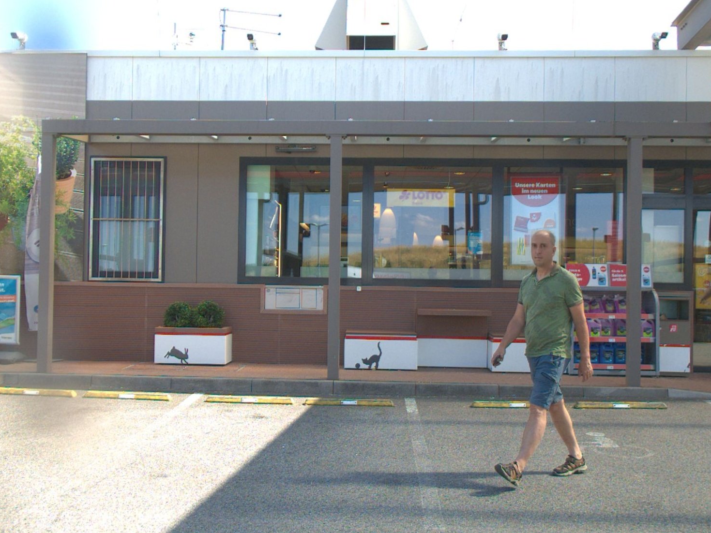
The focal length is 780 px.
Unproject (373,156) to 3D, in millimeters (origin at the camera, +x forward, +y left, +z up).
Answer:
(11337, -260, 1521)

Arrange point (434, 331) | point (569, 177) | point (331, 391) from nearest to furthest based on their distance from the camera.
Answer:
point (331, 391)
point (434, 331)
point (569, 177)

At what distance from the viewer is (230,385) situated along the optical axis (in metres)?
9.56

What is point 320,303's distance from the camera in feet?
37.1

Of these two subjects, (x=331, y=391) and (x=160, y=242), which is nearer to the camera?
(x=331, y=391)

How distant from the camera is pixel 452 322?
440 inches

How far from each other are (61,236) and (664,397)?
27.7ft

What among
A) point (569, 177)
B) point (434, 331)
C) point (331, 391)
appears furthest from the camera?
point (569, 177)

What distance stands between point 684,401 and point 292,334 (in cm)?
518

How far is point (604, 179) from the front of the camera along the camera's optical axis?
14344 millimetres

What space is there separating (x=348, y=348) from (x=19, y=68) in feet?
20.6

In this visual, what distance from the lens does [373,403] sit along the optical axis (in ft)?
28.9

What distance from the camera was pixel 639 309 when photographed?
378 inches

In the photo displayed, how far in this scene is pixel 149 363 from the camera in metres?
10.8

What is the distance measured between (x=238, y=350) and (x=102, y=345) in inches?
79.1

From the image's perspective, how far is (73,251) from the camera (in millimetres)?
11366

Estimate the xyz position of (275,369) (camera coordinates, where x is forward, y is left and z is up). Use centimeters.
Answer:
(1051, 108, -132)

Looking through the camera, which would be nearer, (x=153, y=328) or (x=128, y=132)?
(x=128, y=132)

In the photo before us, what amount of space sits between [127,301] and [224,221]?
1.80m

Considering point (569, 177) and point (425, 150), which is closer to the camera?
point (425, 150)

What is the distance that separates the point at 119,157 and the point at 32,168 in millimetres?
1287

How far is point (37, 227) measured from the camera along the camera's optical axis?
11.1m

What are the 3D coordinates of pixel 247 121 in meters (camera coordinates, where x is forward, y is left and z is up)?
(11.36, 1.59, 2.01)
